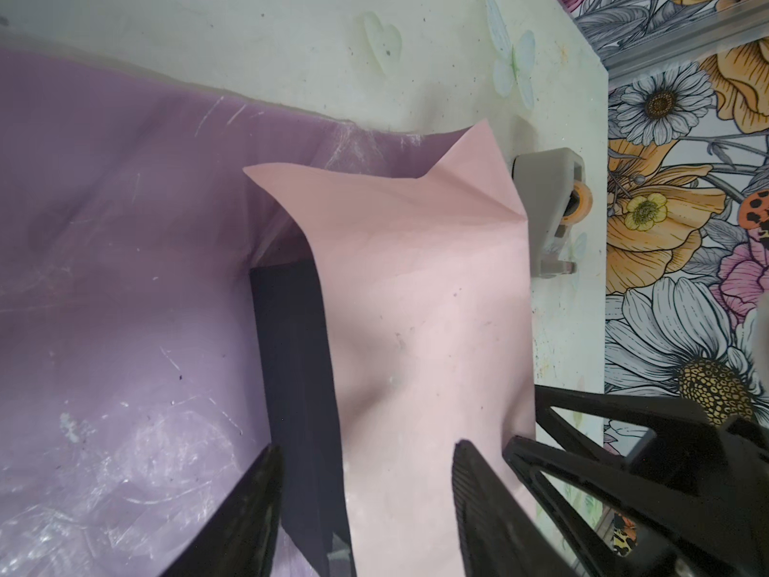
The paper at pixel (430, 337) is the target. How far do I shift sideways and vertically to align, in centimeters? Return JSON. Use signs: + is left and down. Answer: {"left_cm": -2.4, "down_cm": -1.5}
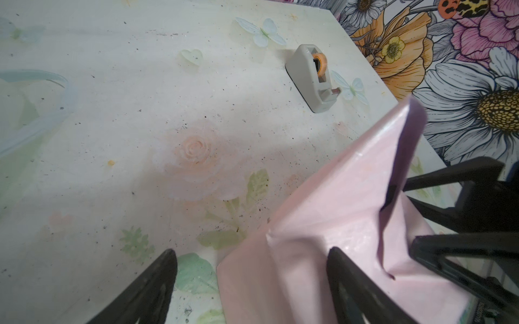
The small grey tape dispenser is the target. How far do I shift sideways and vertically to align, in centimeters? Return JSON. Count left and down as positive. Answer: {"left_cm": -11.7, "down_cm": -6.1}
